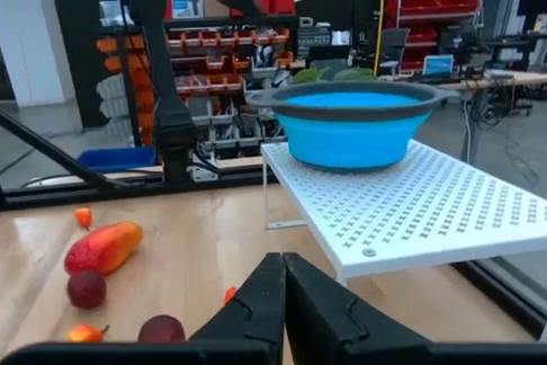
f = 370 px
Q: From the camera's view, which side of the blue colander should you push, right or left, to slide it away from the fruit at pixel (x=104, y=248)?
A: left
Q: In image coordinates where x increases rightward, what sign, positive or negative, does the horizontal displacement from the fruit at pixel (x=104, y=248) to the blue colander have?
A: positive
